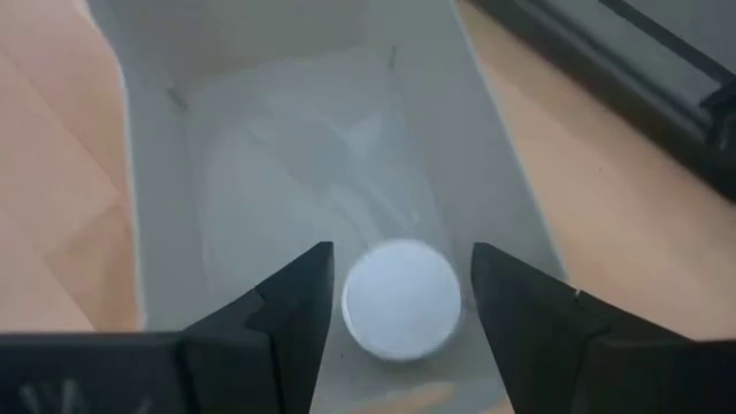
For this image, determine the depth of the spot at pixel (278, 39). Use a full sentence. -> From where the picture was taken, the spot at pixel (278, 39) is about 0.212 metres away.
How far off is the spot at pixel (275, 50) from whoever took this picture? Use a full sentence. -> The distance from the camera to the spot at pixel (275, 50) is 0.218 metres.
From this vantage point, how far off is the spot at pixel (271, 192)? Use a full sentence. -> From where the picture was taken, the spot at pixel (271, 192) is about 0.201 metres away.
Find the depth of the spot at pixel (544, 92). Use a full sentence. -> The camera is separated from the spot at pixel (544, 92) by 0.234 metres.
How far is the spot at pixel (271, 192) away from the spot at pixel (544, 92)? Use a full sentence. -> The spot at pixel (544, 92) lies at a distance from the spot at pixel (271, 192) of about 0.179 metres.
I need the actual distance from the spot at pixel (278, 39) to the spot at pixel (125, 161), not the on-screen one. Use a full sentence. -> Measured in 3D, the distance from the spot at pixel (278, 39) to the spot at pixel (125, 161) is 0.109 metres.
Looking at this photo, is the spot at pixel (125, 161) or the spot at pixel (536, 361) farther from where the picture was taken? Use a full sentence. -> Of the spot at pixel (125, 161) and the spot at pixel (536, 361), the more distant from the viewpoint is the spot at pixel (125, 161).
